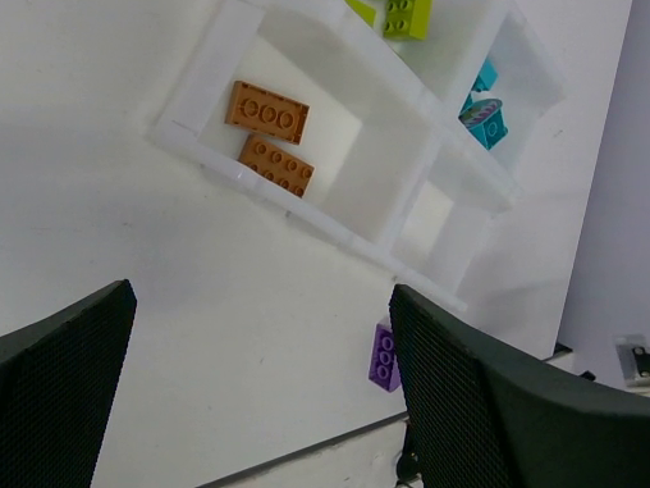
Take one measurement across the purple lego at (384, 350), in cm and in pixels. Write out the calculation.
Real size ≈ 6.6 cm
Endpoints: (384, 325), (384, 388)
Size in the image = 388 - 325 = 63 px
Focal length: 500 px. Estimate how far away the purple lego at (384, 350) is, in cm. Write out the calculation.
Depth = focal length · real size / size in the image = 500 · 6.6 / 63 = 52.4 cm
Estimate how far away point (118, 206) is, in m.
0.34
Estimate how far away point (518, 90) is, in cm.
50.0
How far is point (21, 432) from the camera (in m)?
0.09
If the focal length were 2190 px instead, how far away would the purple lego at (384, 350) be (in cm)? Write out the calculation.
Depth = focal length · real size / size in the image = 2190 · 6.6 / 63 = 229.4 cm
